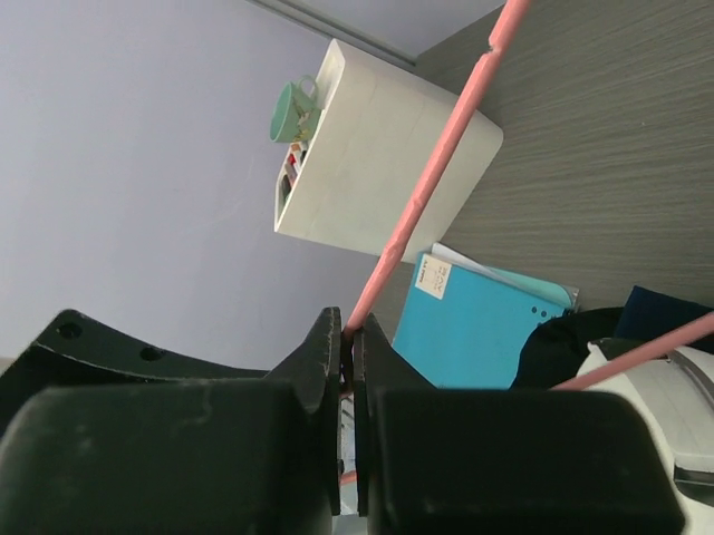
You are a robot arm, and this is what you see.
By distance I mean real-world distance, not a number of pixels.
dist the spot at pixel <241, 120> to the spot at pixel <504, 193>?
Around 49.5 cm, point to point.
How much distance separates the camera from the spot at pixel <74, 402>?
Around 3.3 cm.
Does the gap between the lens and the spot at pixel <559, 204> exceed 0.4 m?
yes
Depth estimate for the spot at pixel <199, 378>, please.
The depth is 16.9 cm.
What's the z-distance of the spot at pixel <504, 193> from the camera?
Close to 64.7 cm.
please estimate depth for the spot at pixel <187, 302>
Somewhere near 78.7 cm.
